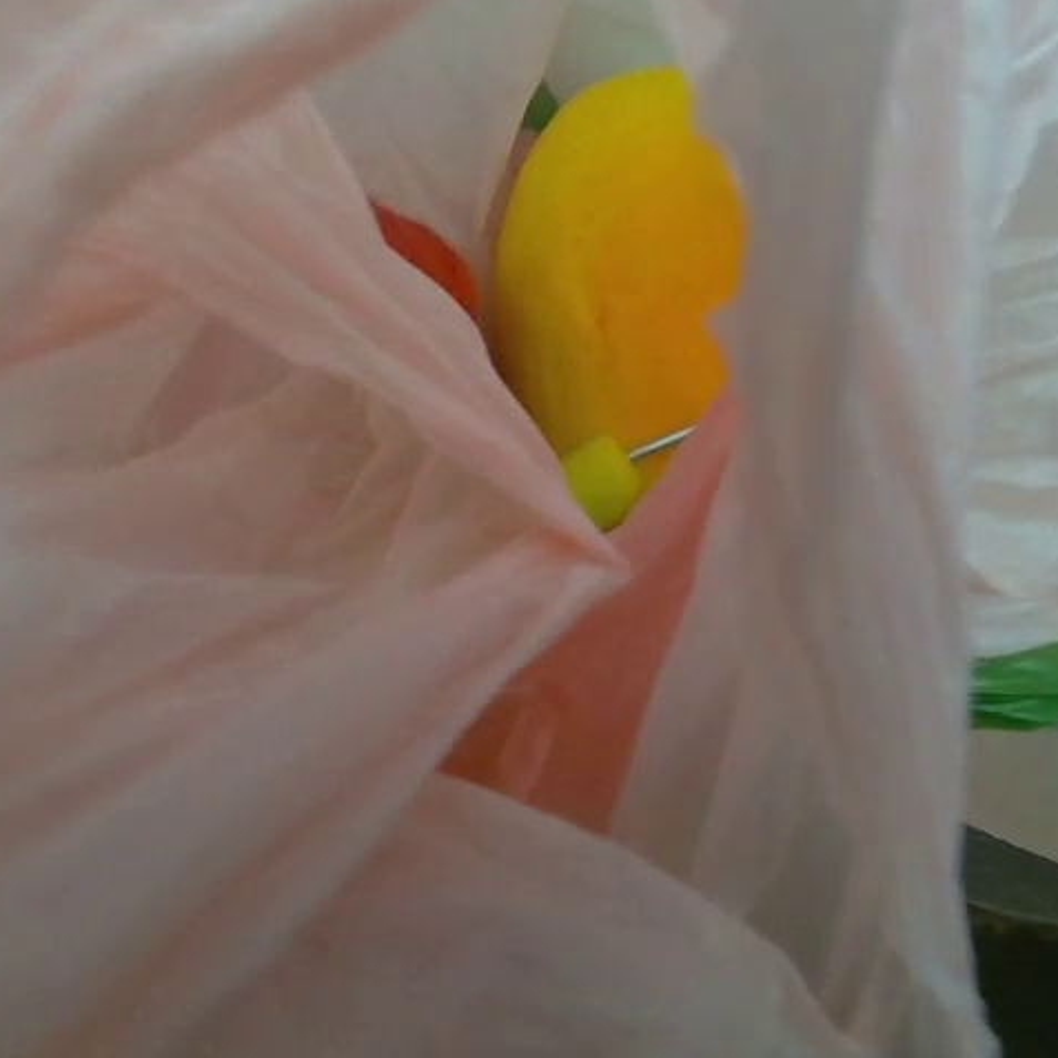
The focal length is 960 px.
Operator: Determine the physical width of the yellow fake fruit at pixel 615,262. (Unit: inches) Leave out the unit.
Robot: 2.2
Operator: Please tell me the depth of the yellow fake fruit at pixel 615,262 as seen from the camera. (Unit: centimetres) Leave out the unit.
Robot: 20.9
